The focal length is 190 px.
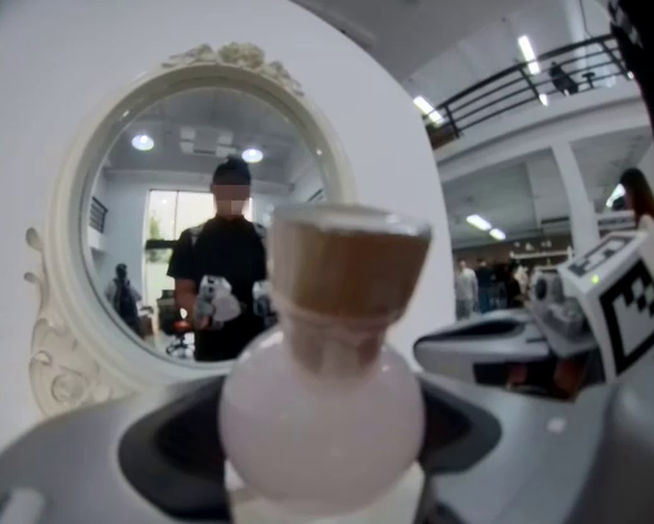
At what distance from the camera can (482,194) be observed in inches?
104.40

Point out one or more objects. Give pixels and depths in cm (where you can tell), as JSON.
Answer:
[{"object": "round pale-pink bottle", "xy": [321, 421], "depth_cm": 6.2}, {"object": "tan cork-coloured cap", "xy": [347, 265]}]

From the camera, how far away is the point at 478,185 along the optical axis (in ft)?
7.770

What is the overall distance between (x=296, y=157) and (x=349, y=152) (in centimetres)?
15.3

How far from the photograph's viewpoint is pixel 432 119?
7.656 feet

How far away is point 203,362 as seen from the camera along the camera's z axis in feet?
0.791

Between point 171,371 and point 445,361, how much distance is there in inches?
12.55

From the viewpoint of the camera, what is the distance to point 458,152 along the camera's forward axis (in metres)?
2.029

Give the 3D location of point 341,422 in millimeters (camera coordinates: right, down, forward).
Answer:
(7, 63, 62)

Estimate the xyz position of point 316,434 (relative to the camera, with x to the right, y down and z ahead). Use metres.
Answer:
(-0.003, 0.067, 0.059)

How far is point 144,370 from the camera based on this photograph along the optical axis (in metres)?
0.170

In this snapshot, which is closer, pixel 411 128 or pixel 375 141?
pixel 375 141

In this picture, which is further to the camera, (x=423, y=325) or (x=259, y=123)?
(x=423, y=325)

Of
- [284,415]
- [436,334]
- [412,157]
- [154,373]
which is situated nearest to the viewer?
[284,415]

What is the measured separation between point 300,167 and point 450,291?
74.3cm

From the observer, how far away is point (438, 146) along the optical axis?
7.730 ft

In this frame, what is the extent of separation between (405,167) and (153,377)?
83.7 cm

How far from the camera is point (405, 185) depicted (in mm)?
614
